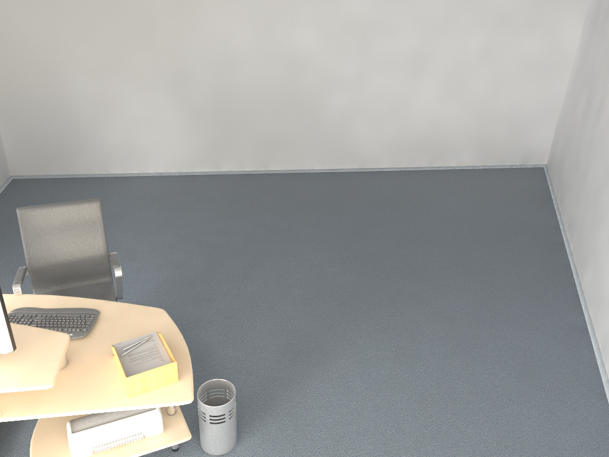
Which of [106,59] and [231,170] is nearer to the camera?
[106,59]

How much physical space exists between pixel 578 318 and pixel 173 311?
127 inches

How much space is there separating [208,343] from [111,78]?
3647 millimetres

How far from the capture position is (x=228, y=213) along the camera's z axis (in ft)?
18.6

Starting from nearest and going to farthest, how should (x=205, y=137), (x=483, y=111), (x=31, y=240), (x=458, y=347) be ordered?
(x=31, y=240), (x=458, y=347), (x=205, y=137), (x=483, y=111)

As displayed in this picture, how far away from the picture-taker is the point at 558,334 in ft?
13.2

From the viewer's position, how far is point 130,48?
5.84m

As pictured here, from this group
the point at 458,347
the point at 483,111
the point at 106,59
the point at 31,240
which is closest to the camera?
the point at 31,240

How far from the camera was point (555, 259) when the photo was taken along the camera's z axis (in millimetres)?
5077

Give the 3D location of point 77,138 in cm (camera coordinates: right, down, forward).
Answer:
(-267, -105, 620)

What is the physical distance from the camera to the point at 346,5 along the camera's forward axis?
601 centimetres

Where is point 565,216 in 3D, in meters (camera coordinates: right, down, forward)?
(2.81, -0.13, 5.67)

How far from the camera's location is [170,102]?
6.18 m

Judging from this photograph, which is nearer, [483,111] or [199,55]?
[199,55]

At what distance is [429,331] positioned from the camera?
13.1 ft

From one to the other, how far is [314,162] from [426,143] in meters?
1.50

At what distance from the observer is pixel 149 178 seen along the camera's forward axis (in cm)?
643

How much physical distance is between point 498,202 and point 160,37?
4.30 m

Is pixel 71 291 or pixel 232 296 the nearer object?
pixel 71 291

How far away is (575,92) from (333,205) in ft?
10.6

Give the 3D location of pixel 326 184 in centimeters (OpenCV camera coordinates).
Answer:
(27, -54, 650)

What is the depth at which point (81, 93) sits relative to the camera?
5969mm

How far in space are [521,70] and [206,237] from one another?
179 inches
